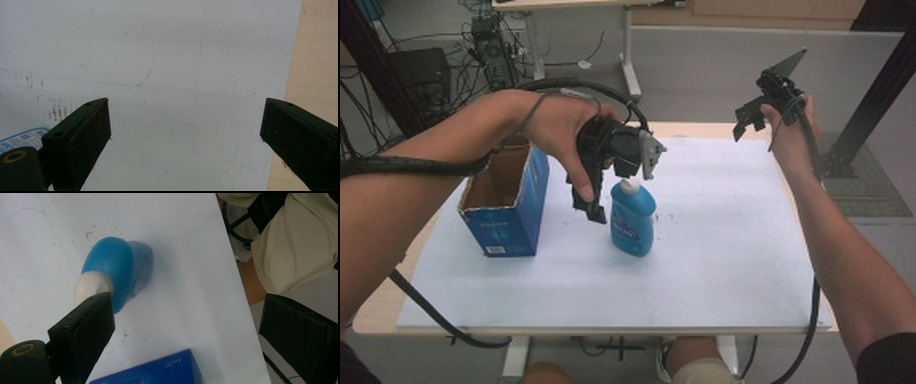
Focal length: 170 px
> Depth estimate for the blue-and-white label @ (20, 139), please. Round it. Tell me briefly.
That's 0.24 metres.
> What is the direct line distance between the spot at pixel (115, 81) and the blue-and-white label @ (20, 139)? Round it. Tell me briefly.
About 0.15 metres, straight-line.
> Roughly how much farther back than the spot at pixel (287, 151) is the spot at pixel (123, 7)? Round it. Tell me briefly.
Approximately 0.16 metres.
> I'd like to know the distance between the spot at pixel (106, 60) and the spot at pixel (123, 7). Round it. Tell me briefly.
Best guess: 0.08 metres.
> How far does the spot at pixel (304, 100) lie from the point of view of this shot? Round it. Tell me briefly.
Depth: 0.22 metres.
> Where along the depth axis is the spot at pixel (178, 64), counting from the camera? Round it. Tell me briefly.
Approximately 0.24 metres.
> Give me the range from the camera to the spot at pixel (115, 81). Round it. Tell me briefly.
0.25 metres or so.
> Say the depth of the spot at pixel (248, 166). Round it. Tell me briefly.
Estimated at 0.24 metres.
